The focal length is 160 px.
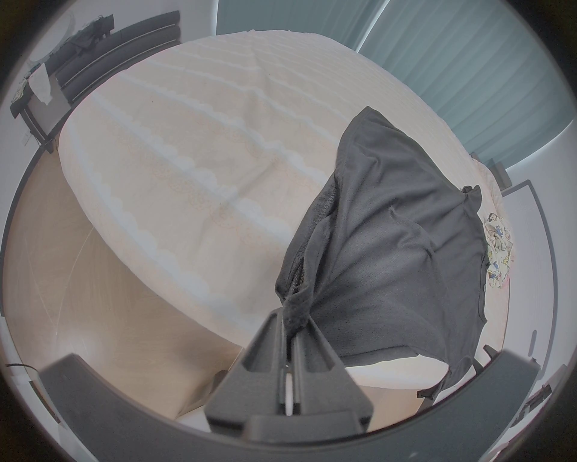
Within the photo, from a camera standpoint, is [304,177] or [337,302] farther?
[304,177]

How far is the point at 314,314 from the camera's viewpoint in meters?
0.121

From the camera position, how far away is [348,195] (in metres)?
0.150

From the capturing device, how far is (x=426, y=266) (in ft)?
0.523

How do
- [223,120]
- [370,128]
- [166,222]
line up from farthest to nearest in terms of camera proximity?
[370,128]
[223,120]
[166,222]

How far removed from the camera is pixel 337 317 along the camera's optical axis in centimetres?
12.2

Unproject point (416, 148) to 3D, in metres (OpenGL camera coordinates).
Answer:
(0.252, 0.162, -0.227)

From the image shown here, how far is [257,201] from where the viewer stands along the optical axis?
0.455 feet

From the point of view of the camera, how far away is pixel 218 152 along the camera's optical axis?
14.2cm

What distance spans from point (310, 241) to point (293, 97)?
0.235 metres

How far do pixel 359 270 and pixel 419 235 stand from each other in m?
0.109

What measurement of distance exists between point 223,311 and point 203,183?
0.112m

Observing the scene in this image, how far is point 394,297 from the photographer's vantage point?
139 mm

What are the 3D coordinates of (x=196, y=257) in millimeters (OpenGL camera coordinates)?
(-73, -21, -113)

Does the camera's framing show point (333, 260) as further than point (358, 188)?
No

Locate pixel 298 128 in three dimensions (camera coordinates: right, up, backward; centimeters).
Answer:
(1.4, 13.3, -18.0)

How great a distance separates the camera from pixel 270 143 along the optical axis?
0.528 feet

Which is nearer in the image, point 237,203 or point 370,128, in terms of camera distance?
point 237,203

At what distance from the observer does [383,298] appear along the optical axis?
0.135m

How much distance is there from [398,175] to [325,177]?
122 mm

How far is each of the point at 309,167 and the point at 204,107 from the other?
6.31 inches

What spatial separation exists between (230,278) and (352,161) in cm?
18.2

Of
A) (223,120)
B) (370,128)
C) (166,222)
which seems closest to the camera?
(166,222)
